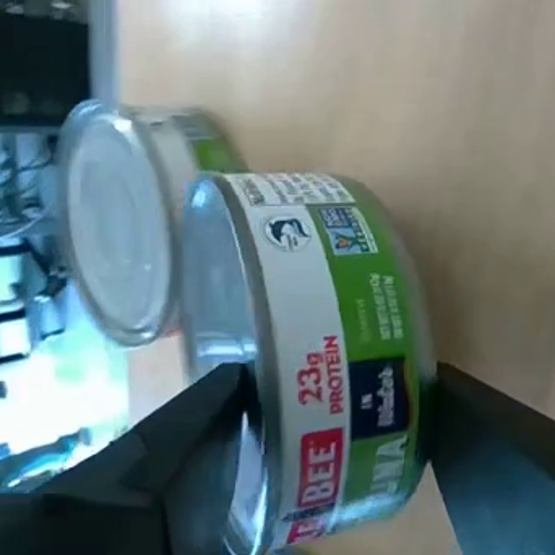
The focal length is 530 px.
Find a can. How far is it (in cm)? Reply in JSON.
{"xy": [304, 307], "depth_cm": 9.1}
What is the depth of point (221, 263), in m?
0.107
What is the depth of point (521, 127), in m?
0.107
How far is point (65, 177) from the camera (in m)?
0.203
